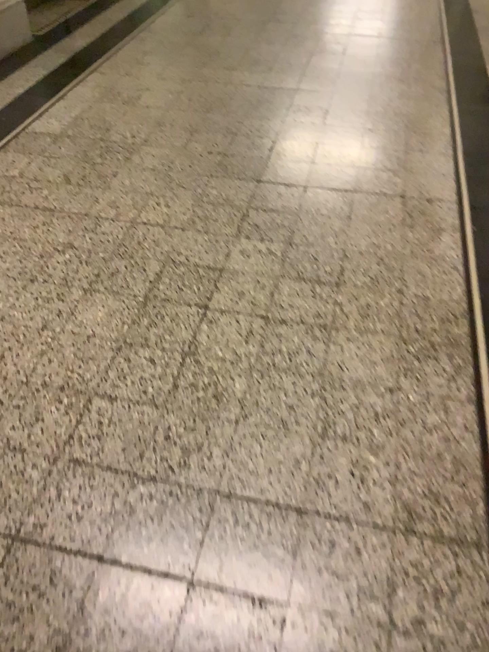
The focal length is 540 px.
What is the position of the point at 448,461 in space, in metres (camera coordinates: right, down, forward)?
(0.50, 0.35, 1.32)

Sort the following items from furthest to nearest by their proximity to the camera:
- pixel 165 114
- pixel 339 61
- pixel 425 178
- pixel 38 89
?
pixel 339 61, pixel 38 89, pixel 165 114, pixel 425 178

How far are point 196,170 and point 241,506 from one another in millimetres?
1582

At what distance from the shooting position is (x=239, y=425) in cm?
140

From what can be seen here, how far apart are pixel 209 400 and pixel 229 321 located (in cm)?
31

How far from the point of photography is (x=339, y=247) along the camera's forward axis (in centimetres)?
196

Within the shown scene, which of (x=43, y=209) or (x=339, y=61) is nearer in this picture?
(x=43, y=209)

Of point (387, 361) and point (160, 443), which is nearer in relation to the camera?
point (160, 443)

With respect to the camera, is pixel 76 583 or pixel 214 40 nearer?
pixel 76 583

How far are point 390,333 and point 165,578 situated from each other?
94cm

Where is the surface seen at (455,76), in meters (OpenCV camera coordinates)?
(1.26, -1.44, 3.22)

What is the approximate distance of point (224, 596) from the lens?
1092 mm

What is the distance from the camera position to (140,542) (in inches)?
46.2

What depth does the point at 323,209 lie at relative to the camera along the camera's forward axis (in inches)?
84.5

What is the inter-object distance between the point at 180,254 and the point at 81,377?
0.61m

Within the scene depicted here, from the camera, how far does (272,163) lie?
7.95 ft

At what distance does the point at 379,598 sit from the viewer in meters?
1.09

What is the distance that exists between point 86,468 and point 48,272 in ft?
2.65

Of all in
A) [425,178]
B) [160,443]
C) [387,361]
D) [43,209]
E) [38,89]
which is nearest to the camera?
[160,443]

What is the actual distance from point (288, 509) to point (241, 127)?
202 cm

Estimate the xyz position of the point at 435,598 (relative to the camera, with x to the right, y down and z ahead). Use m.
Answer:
(0.39, 0.56, 1.09)

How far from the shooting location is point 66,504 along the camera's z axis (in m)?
1.24

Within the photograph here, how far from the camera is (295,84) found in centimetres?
311
